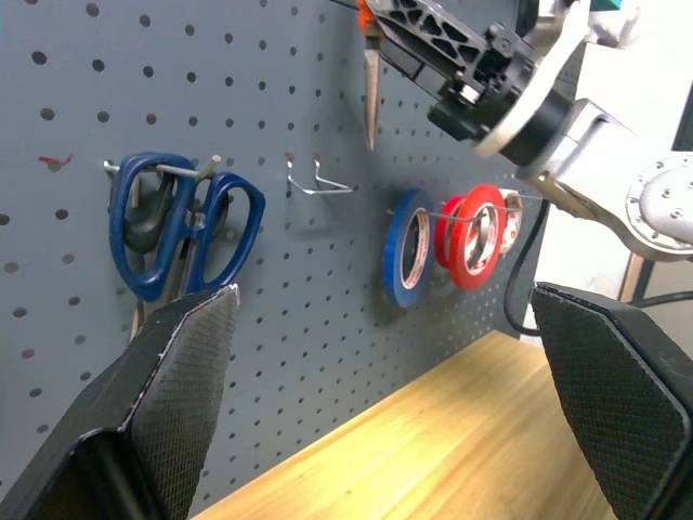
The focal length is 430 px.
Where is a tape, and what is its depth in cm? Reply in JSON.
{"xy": [403, 289], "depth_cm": 40.1}
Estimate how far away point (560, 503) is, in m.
0.39
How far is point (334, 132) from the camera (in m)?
0.32
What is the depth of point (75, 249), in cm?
22.0
